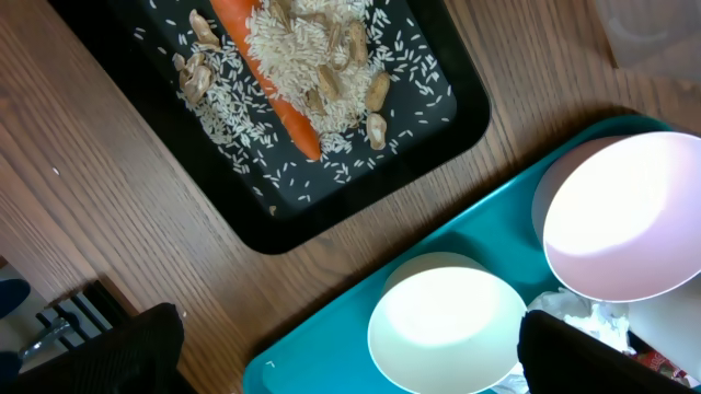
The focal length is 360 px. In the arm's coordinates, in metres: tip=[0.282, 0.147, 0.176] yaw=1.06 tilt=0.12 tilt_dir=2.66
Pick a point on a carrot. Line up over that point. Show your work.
Carrot: at (297, 128)
Going straight down, the gripper lands at: (351, 162)
Gap right in the image ≈ -0.037 m
Gap up in the image ≈ 0.027 m
Image right, in the arm's axes = (cos(yaw), sin(yaw)) = (cos(1.06), sin(1.06)) = (0.489, 0.872)
Image up, in the arm's axes = (-sin(yaw), cos(yaw)) = (-0.872, 0.489)
Move = gap right × image right + gap up × image up = -0.037 × (0.489, 0.872) + 0.027 × (-0.872, 0.489) = (-0.042, -0.019) m
Goal = tip + move = (0.282, 0.147) + (-0.042, -0.019) = (0.240, 0.128) m
Distance to move = √((-0.042)² + (-0.019)²) = 0.046 m
Lined up to begin with (within 0.02 m)? 0.046 ≥ 0.02, so no
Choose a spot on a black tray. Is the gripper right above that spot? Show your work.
Black tray: at (439, 142)
Going straight down, the gripper lands at: (351, 162)
Gap right in the image ≈ 0.063 m
Gap up in the image ≈ 0.016 m
Image right, in the arm's axes = (cos(yaw), sin(yaw)) = (cos(1.06), sin(1.06)) = (0.489, 0.872)
Image up, in the arm's axes = (-sin(yaw), cos(yaw)) = (-0.872, 0.489)
Move = gap right × image right + gap up × image up = 0.063 × (0.489, 0.872) + 0.016 × (-0.872, 0.489) = (0.017, 0.063) m
Goal = tip + move = (0.282, 0.147) + (0.017, 0.063) = (0.299, 0.210) m
Distance to move = √(0.017² + 0.063²) = 0.065 m
Lined up (within 0.02 m)? 0.065 ≥ 0.02, so no
